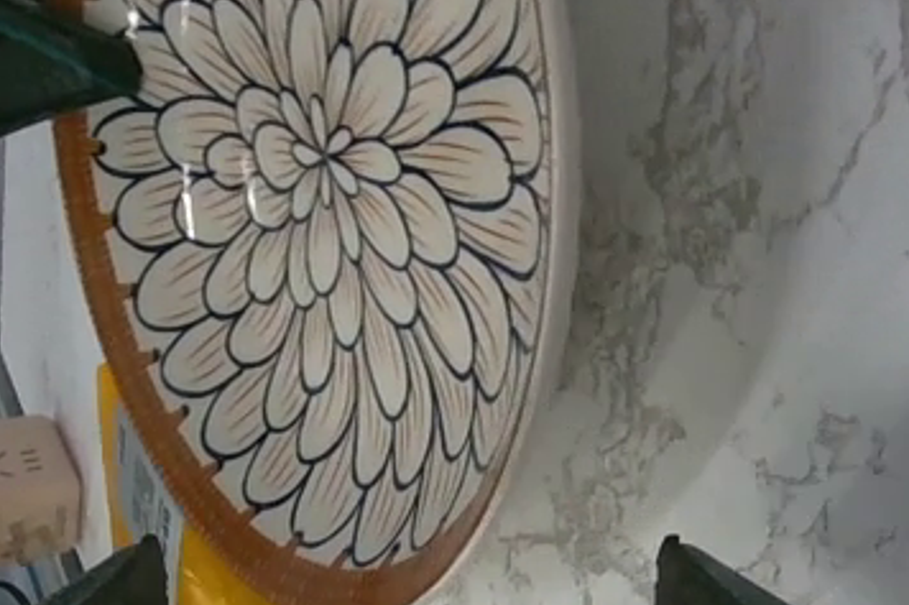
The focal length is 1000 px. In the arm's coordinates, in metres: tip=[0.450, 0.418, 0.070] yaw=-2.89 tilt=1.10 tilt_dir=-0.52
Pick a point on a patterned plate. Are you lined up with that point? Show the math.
Patterned plate: at (323, 213)
Going straight down, the gripper lands at: (661, 505)
Error right in the image ~ -0.101 m
Error up in the image ~ 0.053 m
Image right, in the arm's axes = (cos(yaw), sin(yaw)) = (cos(-2.89), sin(-2.89)) = (-0.969, -0.249)
Image up, in the arm's axes = (-sin(yaw), cos(yaw)) = (0.249, -0.969)
Move = error right * image right + error up * image up = -0.101 * (-0.969, -0.249) + 0.053 * (0.249, -0.969) = (0.111, -0.026) m
Target = tip + move = (0.450, 0.418) + (0.111, -0.026) = (0.561, 0.392) m
Distance to move = sqrt(0.111**2 + (-0.026)**2) = 0.114 m
Lined up (within 0.02 m)? 0.114 >= 0.02, so no
